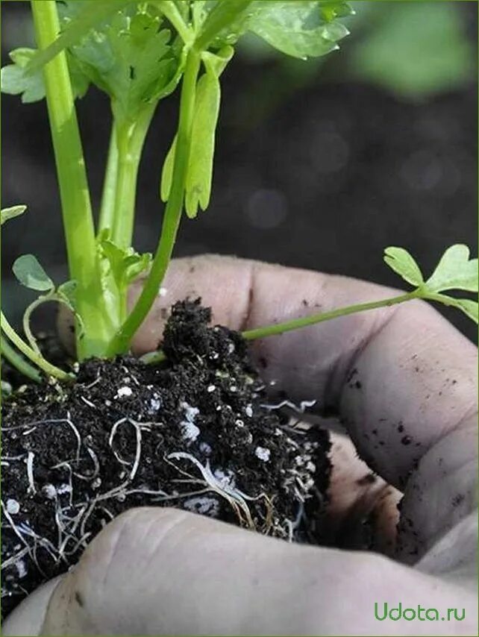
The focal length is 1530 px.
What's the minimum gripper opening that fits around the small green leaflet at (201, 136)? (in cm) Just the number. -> 0.6
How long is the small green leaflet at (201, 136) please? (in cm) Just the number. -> 2.6
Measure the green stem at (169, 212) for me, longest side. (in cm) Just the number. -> 4.8
